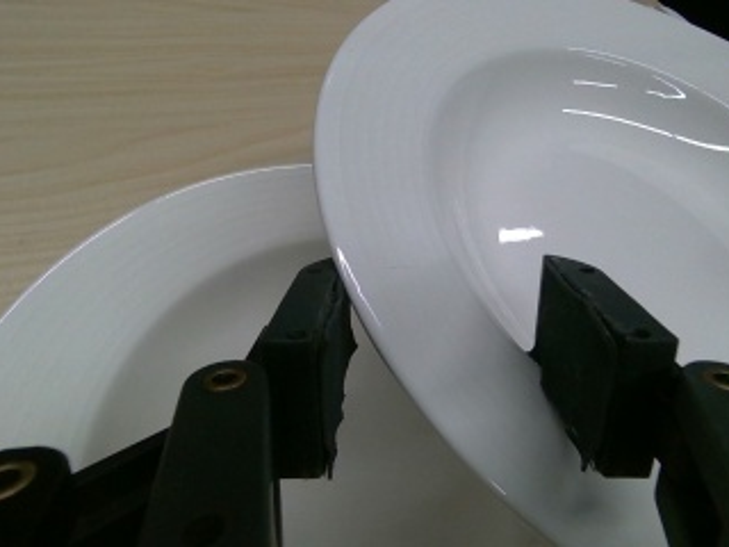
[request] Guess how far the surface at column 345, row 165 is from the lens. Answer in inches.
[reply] 3.8
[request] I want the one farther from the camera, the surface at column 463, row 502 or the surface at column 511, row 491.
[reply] surface at column 463, row 502
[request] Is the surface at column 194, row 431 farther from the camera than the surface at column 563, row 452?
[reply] No
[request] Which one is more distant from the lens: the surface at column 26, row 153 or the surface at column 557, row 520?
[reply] surface at column 26, row 153
